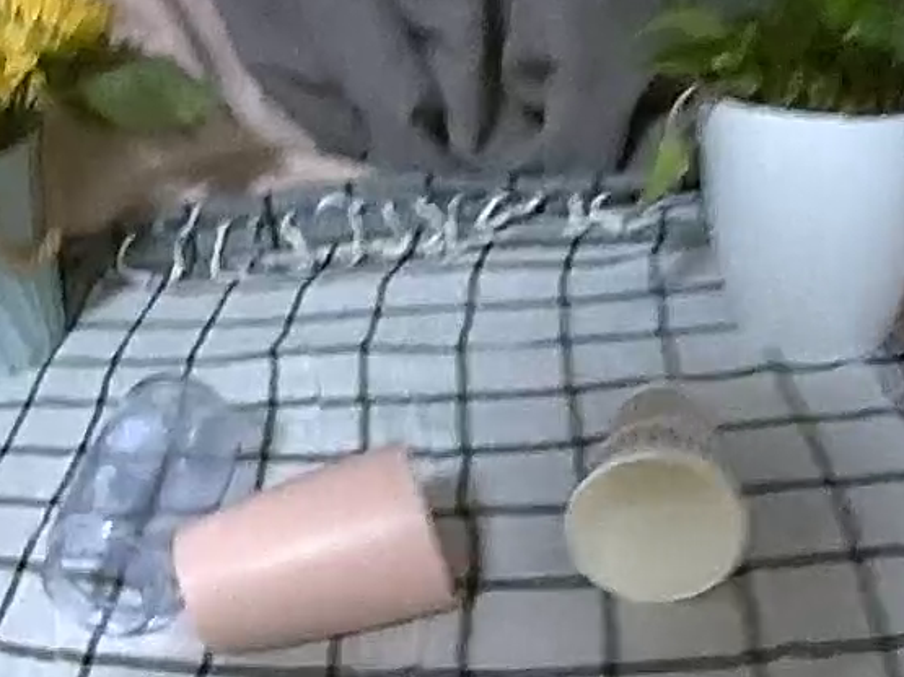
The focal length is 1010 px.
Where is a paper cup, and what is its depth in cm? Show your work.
Location: (658, 513)
Opposite edges: (594, 463), (743, 546)
Span in pixels = √((743 − 594)² + (546 − 463)²) = 171 px
True span ≈ 7.3 cm
Depth = focal length × true span / span in pixels = 1010 × 7.3 / 171 = 43.1 cm
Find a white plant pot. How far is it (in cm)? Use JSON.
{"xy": [821, 205], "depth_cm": 49.6}
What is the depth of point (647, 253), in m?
0.69
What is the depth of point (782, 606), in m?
0.41
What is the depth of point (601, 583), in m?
0.43
